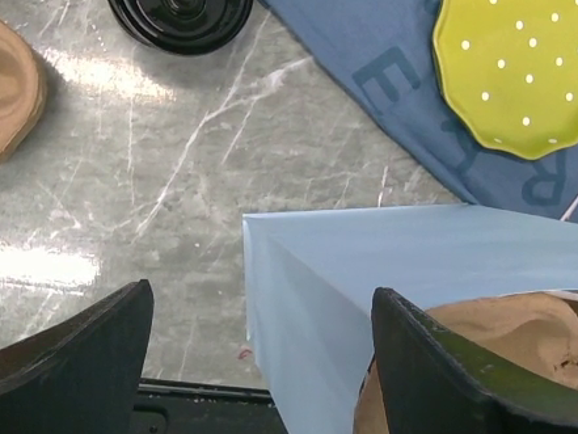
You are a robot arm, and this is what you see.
- Find which of the point at (84, 142) and the point at (391, 418) lies farther from the camera.
- the point at (84, 142)
- distance camera the point at (266, 60)
Give it in centimeters.
- around 41.7 centimeters
- Give me the depth of the point at (189, 78). Give it in centimeters.
- around 40.3 centimeters
- At what distance from the camera does the point at (289, 172) appear? Give it in centimeters.
- around 43.1 centimeters
